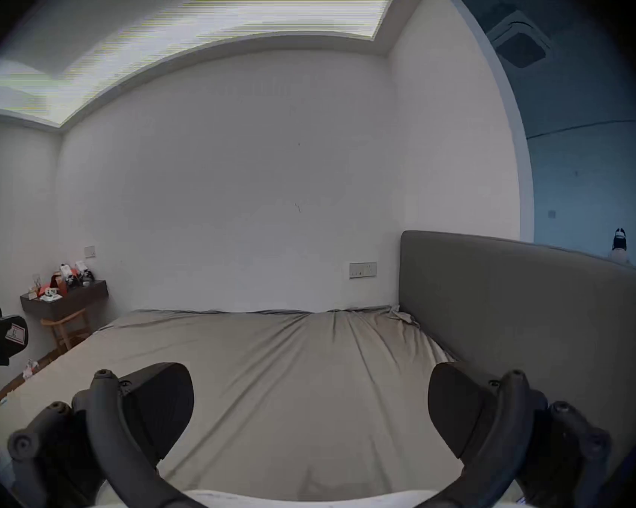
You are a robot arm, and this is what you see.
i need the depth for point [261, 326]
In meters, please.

Approximately 1.097 m.

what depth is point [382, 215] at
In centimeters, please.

The camera is 128.3 cm from point [382, 215].

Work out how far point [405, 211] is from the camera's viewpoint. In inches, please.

Close to 50.9 in.

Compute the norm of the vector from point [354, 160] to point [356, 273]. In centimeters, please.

Best guess: 70.4 cm.

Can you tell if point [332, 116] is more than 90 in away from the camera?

No

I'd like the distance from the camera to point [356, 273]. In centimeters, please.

About 132.0 cm.

